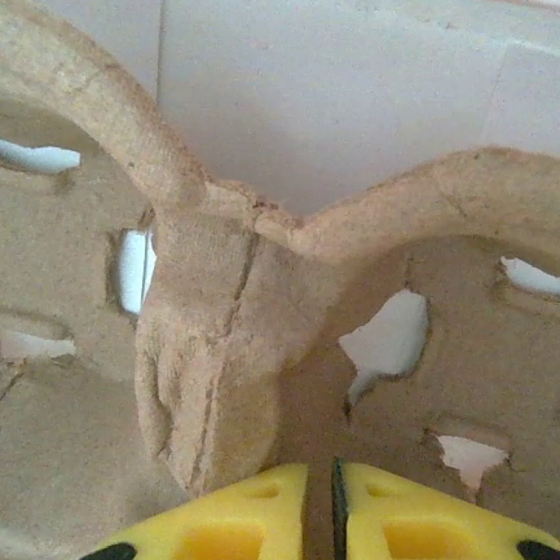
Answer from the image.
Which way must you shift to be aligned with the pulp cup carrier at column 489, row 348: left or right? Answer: Right for the pulp cup carrier at column 489, row 348.
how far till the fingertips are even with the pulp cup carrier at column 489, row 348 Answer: Approximately 2.9 cm.
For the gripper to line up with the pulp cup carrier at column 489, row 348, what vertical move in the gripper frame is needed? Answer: Offset is 1.3 cm up.
